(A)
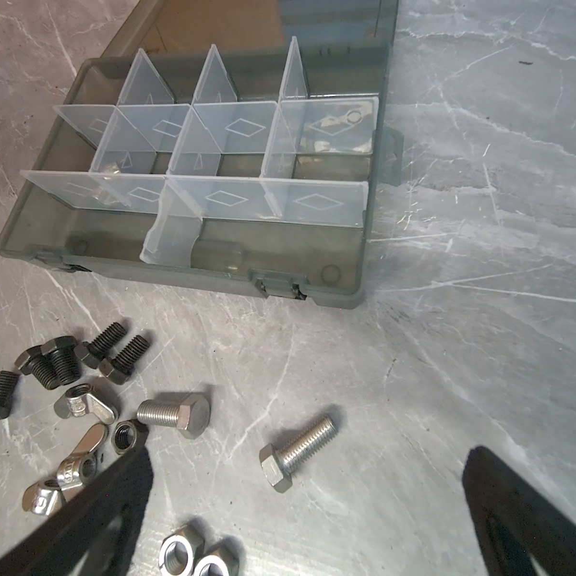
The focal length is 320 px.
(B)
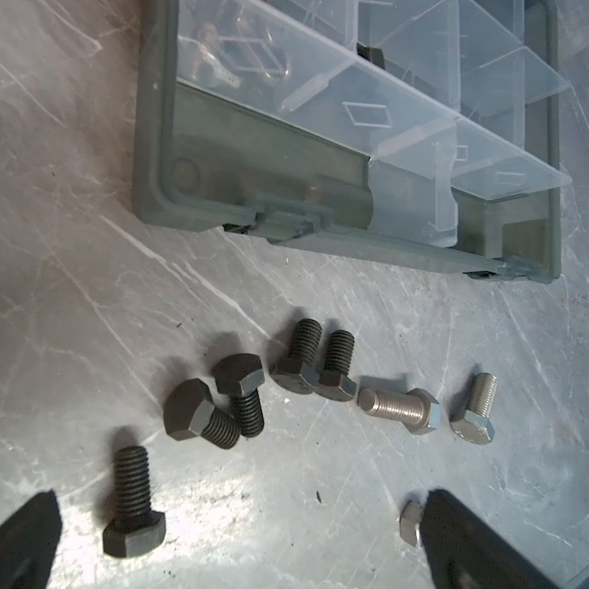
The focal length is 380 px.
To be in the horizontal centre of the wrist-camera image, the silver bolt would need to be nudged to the left.
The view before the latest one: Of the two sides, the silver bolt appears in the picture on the left.
